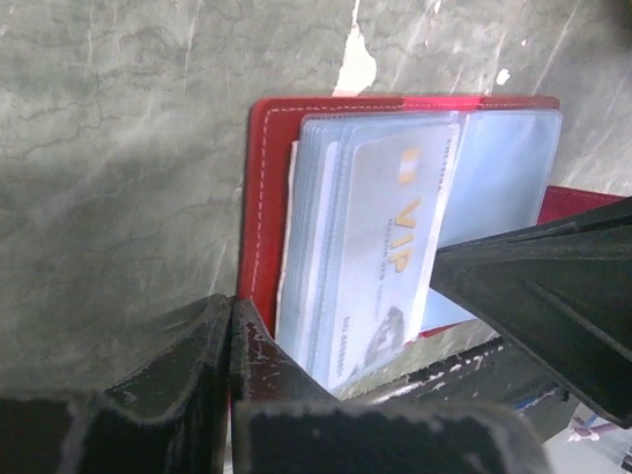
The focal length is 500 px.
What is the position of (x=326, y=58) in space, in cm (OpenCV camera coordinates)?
(0.3, -5.0, 14.3)

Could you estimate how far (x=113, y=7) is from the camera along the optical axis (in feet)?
0.330

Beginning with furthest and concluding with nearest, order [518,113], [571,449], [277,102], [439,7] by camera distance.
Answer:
1. [571,449]
2. [518,113]
3. [439,7]
4. [277,102]

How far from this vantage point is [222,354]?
10.0cm

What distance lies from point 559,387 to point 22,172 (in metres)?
0.391

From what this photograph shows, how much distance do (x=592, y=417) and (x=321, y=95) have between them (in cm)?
44.8

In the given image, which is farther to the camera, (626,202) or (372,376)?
(372,376)

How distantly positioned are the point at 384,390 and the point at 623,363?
0.309ft

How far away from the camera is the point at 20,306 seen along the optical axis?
0.355 feet

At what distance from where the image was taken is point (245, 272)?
0.488ft

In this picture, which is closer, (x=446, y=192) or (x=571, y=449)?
(x=446, y=192)

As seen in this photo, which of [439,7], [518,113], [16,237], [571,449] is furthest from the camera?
[571,449]

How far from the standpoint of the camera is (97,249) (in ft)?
0.382

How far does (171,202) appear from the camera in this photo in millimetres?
126

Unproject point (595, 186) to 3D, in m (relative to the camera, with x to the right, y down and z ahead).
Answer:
(0.157, -0.028, 0.303)

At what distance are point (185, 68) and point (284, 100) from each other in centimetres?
3.0

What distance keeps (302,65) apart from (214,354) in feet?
0.273

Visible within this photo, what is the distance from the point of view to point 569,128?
0.839ft

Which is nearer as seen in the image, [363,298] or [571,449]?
[363,298]

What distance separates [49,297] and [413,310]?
0.427ft

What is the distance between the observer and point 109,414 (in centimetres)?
3.6

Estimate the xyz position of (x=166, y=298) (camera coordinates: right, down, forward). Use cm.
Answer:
(-4.2, 1.7, 13.5)

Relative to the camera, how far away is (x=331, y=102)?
148mm
